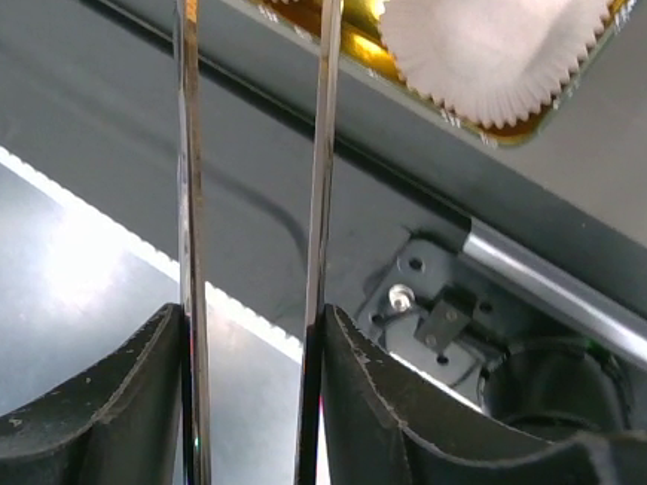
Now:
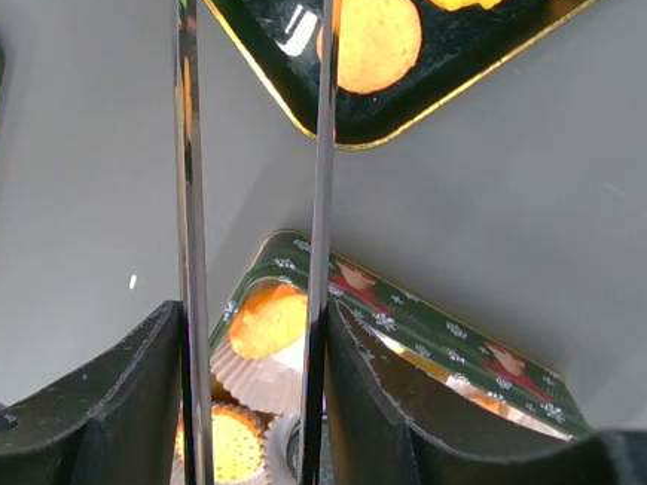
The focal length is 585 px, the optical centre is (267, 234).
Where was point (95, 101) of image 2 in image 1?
out of view
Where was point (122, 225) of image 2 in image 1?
out of view
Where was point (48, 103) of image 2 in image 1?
out of view
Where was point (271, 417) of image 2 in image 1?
out of view
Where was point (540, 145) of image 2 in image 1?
out of view
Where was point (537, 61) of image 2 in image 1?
out of view
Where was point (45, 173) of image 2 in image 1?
out of view
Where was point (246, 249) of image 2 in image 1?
out of view
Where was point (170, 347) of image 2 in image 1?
on the gripper
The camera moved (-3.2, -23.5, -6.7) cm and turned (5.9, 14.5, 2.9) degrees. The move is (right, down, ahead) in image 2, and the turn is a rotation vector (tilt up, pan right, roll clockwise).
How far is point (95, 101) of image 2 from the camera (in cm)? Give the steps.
Match in image 1: out of view, so can't triangulate
Depth by eye ≈ 27.6 cm
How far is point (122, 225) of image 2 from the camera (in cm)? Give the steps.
Match in image 1: out of view, so can't triangulate
Depth by eye ≈ 29.6 cm
